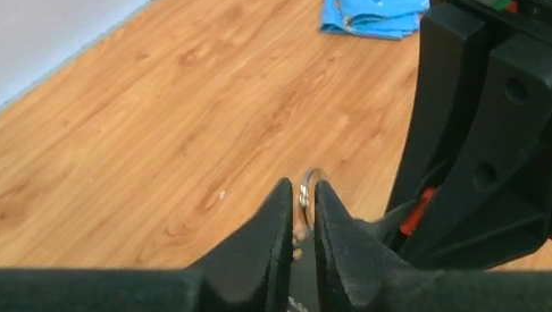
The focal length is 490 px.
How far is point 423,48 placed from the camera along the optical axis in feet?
0.534

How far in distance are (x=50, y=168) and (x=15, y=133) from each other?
0.302ft

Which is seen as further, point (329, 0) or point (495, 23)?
point (329, 0)

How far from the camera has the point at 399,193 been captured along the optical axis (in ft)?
0.605

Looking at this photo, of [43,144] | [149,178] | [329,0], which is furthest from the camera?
[329,0]

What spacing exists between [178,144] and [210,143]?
40 millimetres

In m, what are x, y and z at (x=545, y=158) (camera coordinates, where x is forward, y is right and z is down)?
(0.156, 0.089, 0.001)

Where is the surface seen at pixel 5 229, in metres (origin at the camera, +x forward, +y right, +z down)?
(0.565, -0.300, 0.081)

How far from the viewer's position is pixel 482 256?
0.635 ft

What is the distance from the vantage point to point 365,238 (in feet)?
0.314

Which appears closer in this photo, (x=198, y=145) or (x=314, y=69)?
(x=198, y=145)

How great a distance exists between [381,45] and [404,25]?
0.054m

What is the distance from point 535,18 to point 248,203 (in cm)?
43.5

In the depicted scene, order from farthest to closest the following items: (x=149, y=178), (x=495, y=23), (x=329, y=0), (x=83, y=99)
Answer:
(x=329, y=0) → (x=83, y=99) → (x=149, y=178) → (x=495, y=23)

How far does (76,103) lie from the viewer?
2.237ft

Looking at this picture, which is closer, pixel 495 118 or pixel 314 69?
pixel 495 118

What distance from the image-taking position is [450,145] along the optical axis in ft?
0.569

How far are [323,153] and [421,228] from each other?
40.9 cm

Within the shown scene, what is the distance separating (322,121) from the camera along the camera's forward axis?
61.6 cm

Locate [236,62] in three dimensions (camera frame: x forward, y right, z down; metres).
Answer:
(0.701, -0.055, -0.134)

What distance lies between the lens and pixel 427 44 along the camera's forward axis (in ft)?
0.523

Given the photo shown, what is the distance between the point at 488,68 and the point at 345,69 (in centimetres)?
53.8

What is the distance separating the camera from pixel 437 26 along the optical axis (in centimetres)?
15.2
